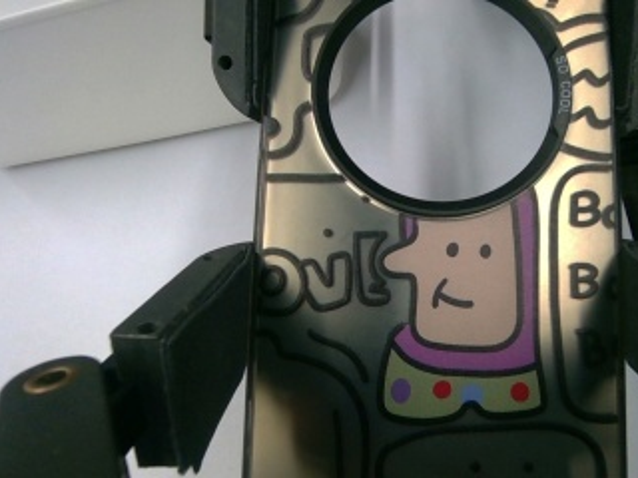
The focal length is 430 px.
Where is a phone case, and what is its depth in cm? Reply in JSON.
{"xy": [435, 363], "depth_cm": 8.4}
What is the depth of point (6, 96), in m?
0.229
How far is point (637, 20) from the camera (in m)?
0.094
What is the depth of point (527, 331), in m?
0.084
